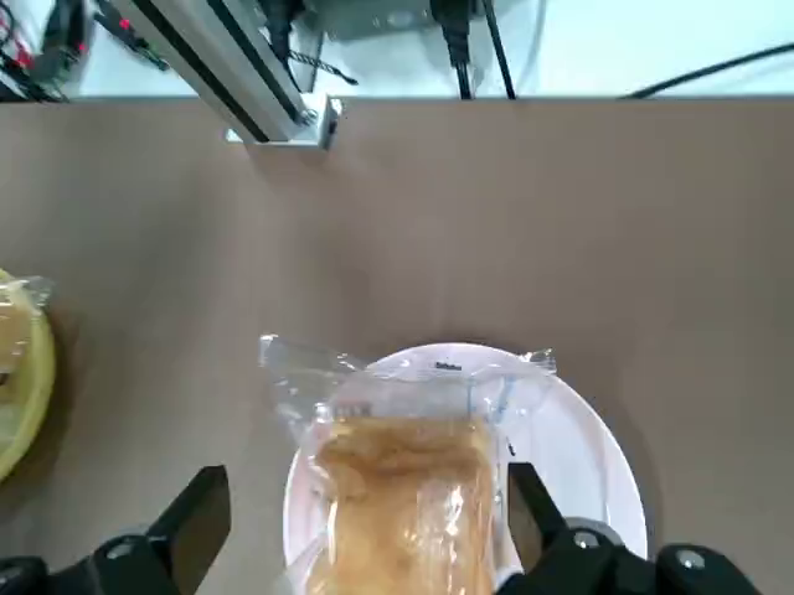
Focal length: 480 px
### Report the distance the white plate at pixel (x=575, y=453) lies ahead of the fingertips along the gripper's heading.
A: 0.04 m
B: 0.02 m
C: 0.20 m
D: 0.09 m
D

### Report the distance the yellow plate at pixel (x=26, y=393) lies ahead of the fingertips along the gripper's heading.
A: 0.29 m
B: 0.17 m
C: 0.50 m
B

### Check whether the white plate at pixel (x=575, y=453) lies right of the TCP.
A: No
B: Yes
B

### If the gripper were to line up with the yellow plate at pixel (x=26, y=393), would it shift left or right?
A: right
B: left
B

